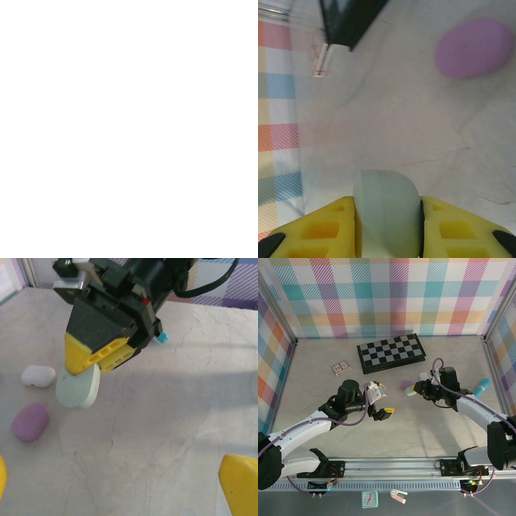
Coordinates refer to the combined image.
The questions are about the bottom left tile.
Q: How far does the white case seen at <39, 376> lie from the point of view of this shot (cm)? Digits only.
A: 36.8
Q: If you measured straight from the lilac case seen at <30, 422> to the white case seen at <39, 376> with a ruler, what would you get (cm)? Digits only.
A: 10.4
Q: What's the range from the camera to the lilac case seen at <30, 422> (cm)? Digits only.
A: 29.5
